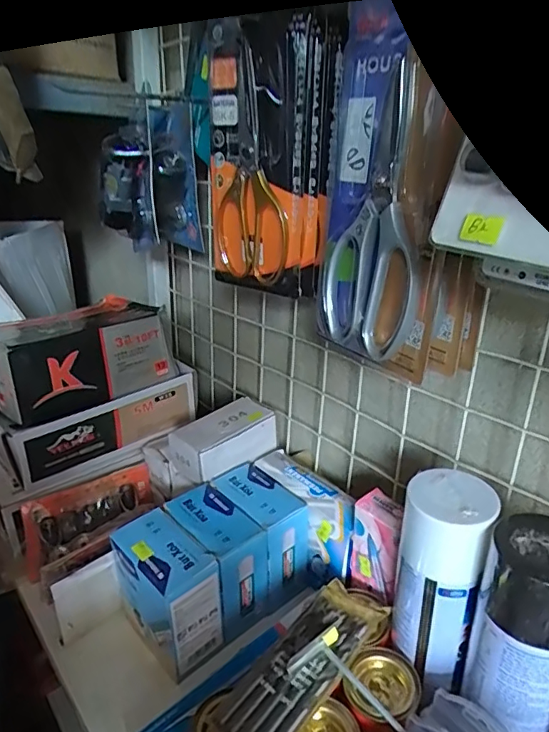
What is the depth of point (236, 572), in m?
0.470
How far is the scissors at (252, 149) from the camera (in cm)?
47.8
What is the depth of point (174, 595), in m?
0.438
